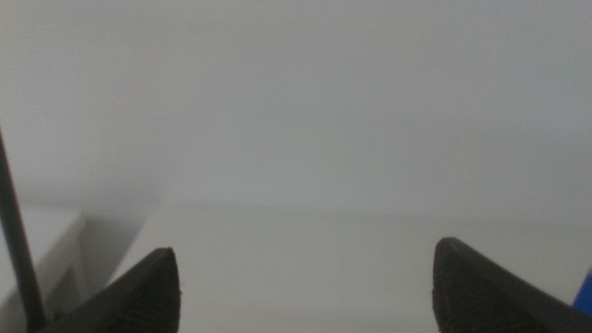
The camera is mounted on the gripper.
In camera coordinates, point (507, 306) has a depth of 8.2 centimeters.
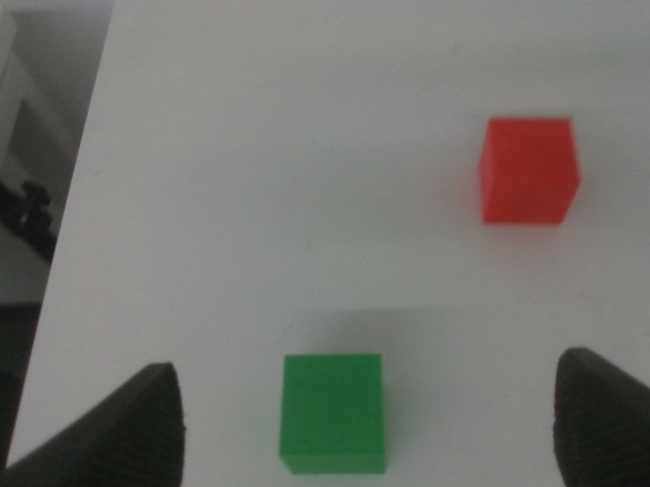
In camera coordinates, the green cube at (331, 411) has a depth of 29.6 centimeters.
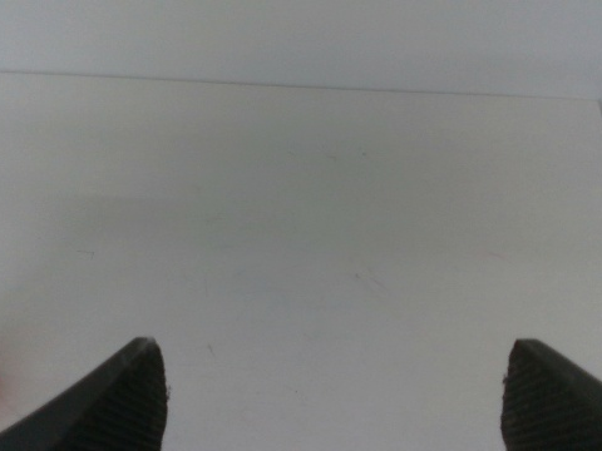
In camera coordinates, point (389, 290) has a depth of 46.3 centimeters.
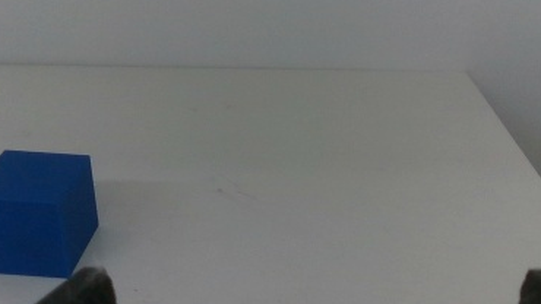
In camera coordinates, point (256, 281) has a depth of 37.1 centimeters.
